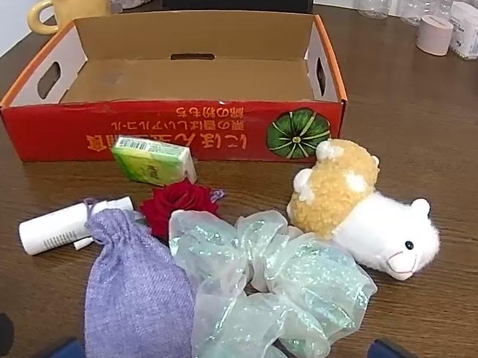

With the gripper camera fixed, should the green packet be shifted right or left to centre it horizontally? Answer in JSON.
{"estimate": "right"}
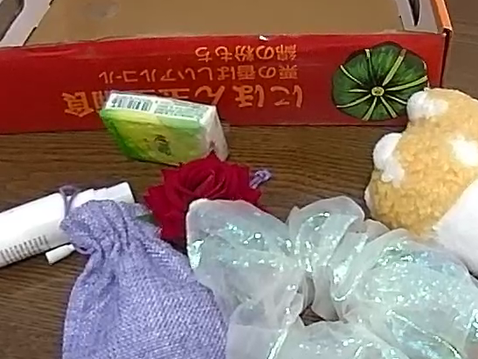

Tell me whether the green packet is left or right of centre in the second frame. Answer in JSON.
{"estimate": "left"}
